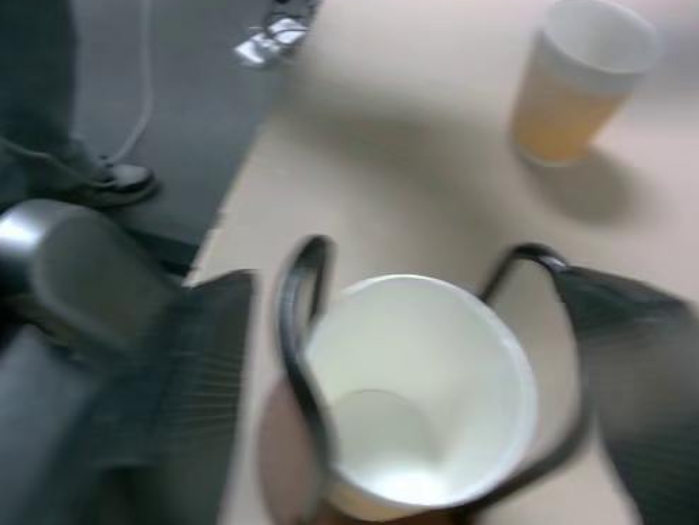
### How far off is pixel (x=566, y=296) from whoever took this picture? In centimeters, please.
9.5 centimetres

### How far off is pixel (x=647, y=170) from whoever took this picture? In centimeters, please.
37.0 centimetres

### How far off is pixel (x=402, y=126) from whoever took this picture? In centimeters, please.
36.7 centimetres

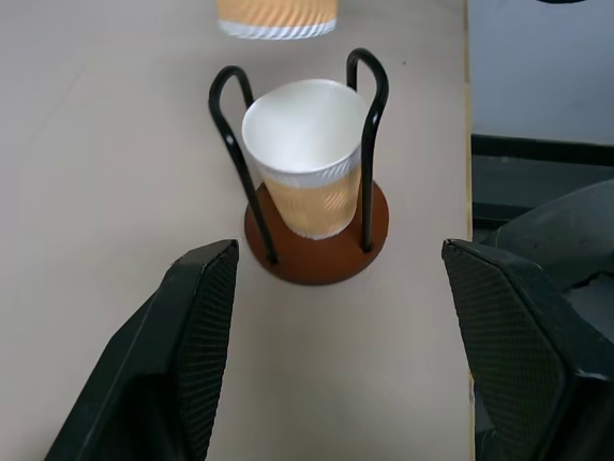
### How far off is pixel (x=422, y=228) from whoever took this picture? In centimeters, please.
30.0 centimetres

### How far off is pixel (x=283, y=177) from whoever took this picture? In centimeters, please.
22.2 centimetres

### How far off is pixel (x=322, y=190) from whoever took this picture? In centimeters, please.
23.0 centimetres

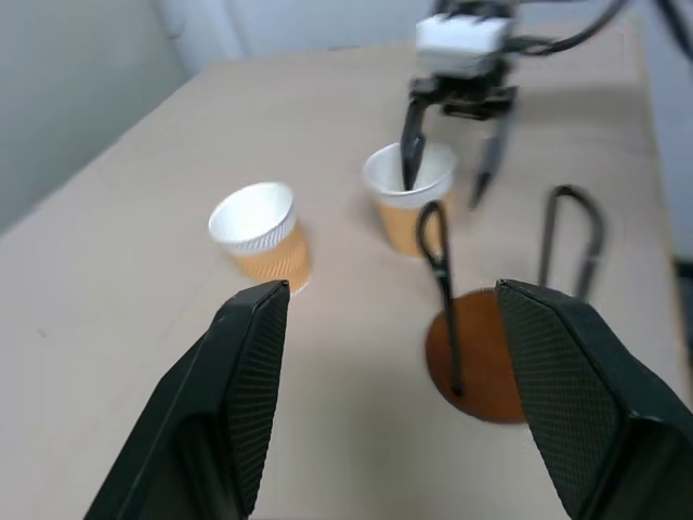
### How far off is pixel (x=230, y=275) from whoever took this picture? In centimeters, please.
41.5 centimetres

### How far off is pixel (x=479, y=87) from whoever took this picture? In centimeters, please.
29.8 centimetres

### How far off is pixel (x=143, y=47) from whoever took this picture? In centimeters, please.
88.1 centimetres

